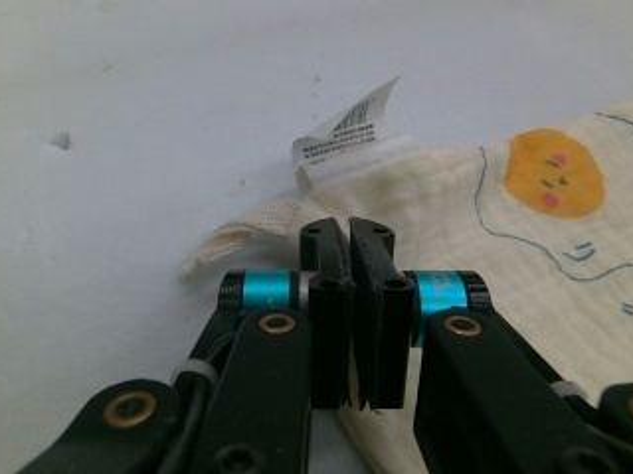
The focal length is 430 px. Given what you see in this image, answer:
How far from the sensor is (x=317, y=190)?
0.11 m

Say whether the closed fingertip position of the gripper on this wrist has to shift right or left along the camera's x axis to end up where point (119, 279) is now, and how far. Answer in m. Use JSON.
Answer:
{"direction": "left", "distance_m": 0.056}

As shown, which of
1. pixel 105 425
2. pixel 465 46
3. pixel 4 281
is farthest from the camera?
pixel 465 46

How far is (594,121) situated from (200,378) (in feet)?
0.56

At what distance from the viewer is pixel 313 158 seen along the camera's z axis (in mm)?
109

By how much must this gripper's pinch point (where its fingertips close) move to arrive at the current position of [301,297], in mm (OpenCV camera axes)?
(-8, 4, -34)

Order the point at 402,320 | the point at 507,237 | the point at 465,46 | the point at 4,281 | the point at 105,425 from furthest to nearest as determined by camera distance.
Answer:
1. the point at 465,46
2. the point at 507,237
3. the point at 4,281
4. the point at 402,320
5. the point at 105,425

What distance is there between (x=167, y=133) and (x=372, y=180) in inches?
2.66

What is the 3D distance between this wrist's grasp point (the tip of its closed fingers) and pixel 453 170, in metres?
0.05

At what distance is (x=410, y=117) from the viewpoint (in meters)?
0.15

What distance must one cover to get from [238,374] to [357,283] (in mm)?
35

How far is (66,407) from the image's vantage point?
0.301 ft

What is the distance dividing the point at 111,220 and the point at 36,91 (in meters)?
0.06

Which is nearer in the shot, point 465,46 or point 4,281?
point 4,281

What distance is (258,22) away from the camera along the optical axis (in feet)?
0.54

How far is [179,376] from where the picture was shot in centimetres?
6.4

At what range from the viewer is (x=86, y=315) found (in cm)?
10.2

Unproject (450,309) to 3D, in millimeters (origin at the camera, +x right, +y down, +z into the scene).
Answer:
(23, 13, 76)

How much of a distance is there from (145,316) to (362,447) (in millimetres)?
59

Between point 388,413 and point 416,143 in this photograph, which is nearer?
point 388,413

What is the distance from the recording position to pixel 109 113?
0.436 ft

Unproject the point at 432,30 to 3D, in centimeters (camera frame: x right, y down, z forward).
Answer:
(4.7, -8.5, 17.7)

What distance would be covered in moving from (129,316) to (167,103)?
72 millimetres

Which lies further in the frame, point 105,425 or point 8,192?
point 8,192

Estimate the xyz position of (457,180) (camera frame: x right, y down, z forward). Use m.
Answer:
(0.043, -0.017, 0.132)

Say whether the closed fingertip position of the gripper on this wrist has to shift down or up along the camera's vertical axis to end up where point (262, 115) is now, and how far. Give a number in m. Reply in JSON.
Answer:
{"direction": "up", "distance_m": 0.048}

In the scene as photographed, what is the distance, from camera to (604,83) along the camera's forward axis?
0.576 ft
